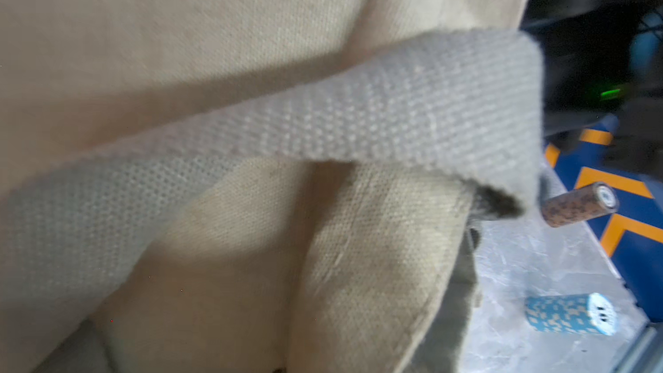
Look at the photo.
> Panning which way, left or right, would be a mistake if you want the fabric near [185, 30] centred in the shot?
right
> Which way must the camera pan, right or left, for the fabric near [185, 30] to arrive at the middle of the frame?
left
